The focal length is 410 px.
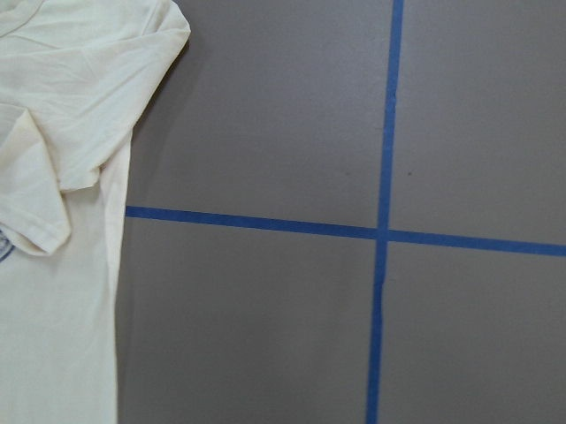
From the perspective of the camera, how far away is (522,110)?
1.211 ft

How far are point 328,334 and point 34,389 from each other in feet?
0.831

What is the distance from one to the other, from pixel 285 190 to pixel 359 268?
9.5cm

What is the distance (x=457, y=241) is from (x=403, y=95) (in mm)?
140

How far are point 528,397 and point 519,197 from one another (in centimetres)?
16.9

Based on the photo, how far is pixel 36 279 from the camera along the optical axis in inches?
14.12

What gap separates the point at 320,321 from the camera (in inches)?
13.74

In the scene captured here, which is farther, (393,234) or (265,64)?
(265,64)

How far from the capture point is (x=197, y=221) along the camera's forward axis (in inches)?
14.29

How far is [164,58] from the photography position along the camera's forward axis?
1.211 ft

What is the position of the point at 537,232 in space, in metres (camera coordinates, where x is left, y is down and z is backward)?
(-0.220, 0.019, -0.355)

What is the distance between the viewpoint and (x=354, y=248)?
35.7cm

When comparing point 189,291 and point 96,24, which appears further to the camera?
point 96,24

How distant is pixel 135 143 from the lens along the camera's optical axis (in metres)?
0.375

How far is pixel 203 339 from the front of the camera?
349 millimetres

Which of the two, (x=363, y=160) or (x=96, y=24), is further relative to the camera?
(x=96, y=24)

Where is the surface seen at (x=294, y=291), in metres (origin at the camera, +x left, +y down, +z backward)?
(-0.009, 0.069, -0.353)

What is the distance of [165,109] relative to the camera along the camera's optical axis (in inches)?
14.89

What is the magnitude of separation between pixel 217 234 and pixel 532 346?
28.4cm

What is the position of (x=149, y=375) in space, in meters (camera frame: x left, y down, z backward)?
(0.114, 0.140, -0.346)

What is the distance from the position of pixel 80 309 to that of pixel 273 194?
196mm
